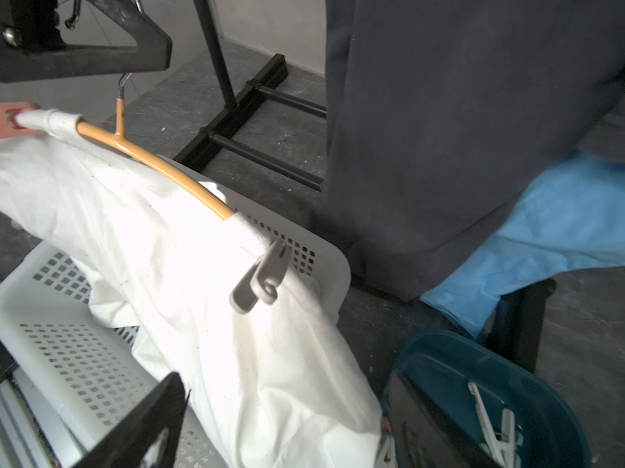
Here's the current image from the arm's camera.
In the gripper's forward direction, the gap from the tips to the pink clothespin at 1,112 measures 15.0 centimetres.
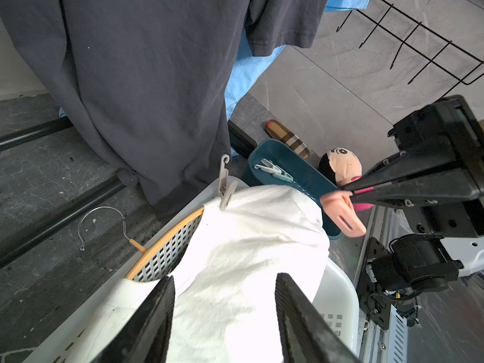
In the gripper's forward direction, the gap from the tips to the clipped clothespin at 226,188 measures 18.3 centimetres.
